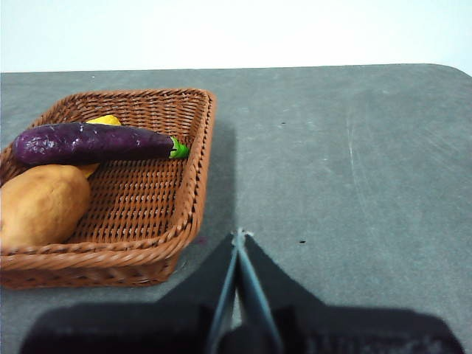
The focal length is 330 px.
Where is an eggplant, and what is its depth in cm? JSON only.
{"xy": [63, 143], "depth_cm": 28.4}
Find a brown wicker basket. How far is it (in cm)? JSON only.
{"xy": [144, 214], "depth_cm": 30.8}
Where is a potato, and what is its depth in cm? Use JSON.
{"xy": [45, 200], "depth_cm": 24.6}
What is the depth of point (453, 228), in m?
0.30
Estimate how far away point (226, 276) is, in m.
0.09
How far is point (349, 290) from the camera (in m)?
0.25
